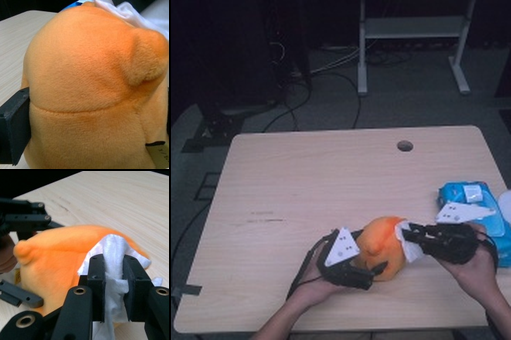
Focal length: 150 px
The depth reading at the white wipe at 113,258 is 10.3 cm.
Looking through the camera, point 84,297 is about 6.3 cm away.
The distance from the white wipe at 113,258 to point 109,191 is 39.9 cm.
